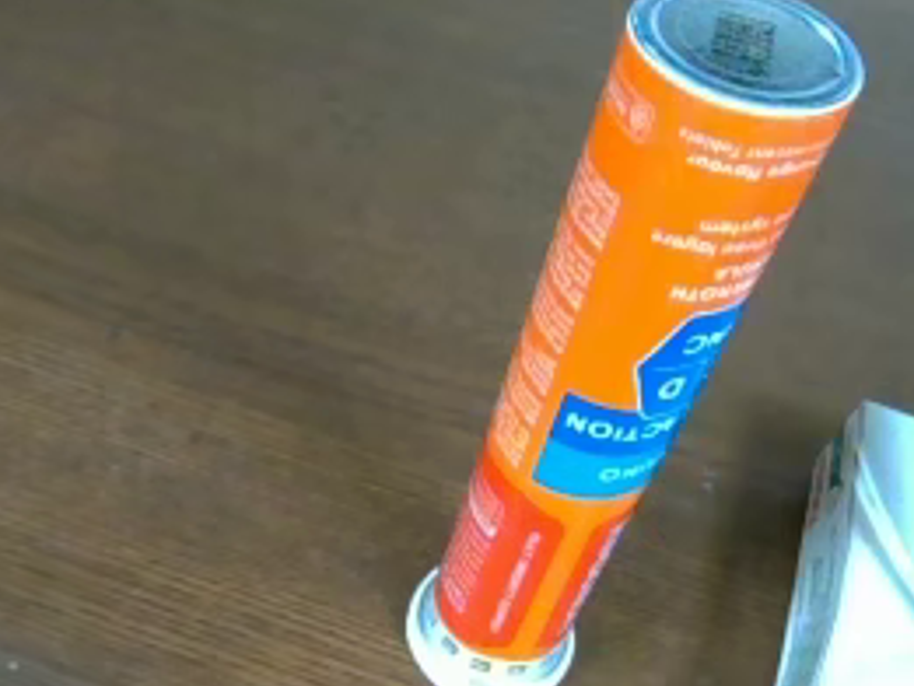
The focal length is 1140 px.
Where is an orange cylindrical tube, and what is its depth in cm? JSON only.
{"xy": [737, 71], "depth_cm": 13.0}
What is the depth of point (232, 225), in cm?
30.9
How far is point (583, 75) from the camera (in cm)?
36.9
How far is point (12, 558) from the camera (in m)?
0.240
